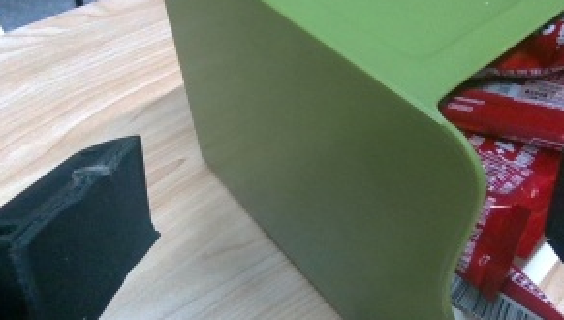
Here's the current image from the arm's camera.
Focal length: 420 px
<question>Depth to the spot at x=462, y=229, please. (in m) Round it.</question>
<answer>about 0.09 metres</answer>
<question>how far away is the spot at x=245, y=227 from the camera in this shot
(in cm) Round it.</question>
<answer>about 21 centimetres</answer>
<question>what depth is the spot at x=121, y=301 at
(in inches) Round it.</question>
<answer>about 8 inches</answer>
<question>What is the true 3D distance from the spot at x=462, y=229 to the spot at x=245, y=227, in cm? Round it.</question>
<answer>about 14 centimetres</answer>
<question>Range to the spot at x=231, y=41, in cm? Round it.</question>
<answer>about 13 centimetres</answer>
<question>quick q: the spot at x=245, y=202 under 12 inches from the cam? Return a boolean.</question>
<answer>true</answer>
